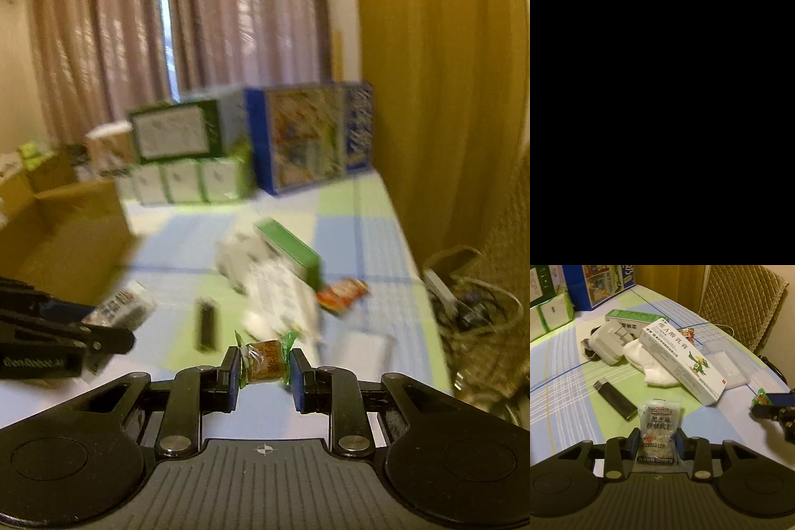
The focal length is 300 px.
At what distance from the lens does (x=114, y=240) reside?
48.2 cm

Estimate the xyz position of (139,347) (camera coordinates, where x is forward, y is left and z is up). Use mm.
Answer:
(348, 157, -101)

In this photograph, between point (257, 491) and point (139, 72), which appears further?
point (139, 72)

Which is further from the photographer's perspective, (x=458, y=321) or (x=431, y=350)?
(x=458, y=321)

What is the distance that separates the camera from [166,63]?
130.6 centimetres

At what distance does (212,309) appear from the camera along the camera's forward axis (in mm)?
383

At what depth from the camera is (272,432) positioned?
0.829 ft

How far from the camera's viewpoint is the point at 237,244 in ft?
1.327

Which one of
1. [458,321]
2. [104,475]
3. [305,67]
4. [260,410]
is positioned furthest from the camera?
[305,67]

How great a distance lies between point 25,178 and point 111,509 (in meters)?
1.478

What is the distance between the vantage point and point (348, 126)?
0.617 meters

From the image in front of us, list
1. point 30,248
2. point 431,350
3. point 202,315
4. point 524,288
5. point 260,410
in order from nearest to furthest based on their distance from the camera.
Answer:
point 260,410 → point 431,350 → point 202,315 → point 30,248 → point 524,288

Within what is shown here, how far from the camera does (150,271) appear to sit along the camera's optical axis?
0.471m

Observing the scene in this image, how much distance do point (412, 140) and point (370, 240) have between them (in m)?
0.413

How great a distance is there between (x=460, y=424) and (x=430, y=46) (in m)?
0.831

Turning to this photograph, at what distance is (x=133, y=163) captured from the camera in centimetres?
64.0

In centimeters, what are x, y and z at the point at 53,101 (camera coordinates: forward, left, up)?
(149.0, 143.1, 114.1)

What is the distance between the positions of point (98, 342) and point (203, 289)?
26.2cm

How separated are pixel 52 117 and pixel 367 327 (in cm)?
227.1

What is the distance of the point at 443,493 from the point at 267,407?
26.2 centimetres

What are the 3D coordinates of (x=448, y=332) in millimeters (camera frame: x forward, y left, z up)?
(694, -489, -174)

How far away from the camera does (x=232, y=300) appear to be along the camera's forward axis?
0.406m

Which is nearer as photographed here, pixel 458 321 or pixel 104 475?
pixel 104 475
